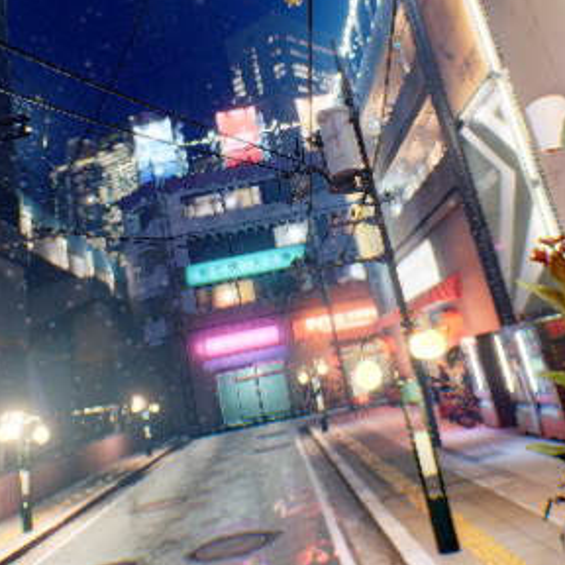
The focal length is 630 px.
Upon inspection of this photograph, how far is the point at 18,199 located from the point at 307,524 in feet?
63.3

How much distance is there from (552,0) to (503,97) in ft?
24.4

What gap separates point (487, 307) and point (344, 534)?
8.38m

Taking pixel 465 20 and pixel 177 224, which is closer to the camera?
pixel 465 20

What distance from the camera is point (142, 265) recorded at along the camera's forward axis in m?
42.9

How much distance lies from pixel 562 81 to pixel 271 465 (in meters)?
15.1

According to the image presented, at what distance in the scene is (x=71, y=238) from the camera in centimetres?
3445

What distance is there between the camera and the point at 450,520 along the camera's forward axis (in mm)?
7180

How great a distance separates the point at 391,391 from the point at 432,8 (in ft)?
57.1

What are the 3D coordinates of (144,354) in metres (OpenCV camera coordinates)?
(-8.87, 4.10, 41.85)

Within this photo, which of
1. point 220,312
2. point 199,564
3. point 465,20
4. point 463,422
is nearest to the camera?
point 199,564

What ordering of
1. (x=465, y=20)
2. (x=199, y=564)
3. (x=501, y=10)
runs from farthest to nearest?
1. (x=465, y=20)
2. (x=199, y=564)
3. (x=501, y=10)

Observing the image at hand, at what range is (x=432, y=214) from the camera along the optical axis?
744 inches

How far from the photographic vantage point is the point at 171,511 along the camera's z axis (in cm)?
1462

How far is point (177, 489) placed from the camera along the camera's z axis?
58.4 feet

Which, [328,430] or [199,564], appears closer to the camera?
[199,564]

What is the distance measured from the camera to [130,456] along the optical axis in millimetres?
30249

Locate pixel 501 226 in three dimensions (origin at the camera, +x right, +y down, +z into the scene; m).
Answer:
(4.70, -1.32, 13.57)

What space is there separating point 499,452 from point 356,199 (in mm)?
17420

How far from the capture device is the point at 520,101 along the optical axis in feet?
19.8

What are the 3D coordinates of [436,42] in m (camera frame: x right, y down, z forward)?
(3.77, -5.91, 14.50)

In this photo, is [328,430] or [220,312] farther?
[220,312]

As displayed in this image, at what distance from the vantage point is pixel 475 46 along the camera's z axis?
12.4m
